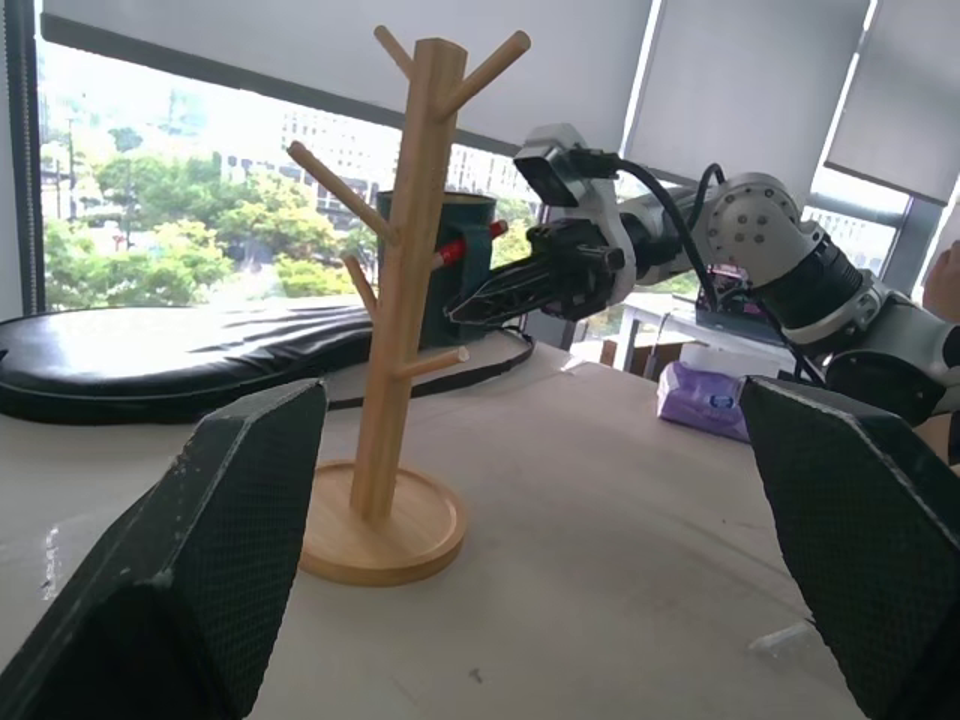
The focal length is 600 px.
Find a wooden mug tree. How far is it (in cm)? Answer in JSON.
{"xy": [384, 525], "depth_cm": 35.5}
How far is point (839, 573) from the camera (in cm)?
7.2
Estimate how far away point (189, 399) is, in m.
0.45
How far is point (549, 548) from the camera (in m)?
0.39
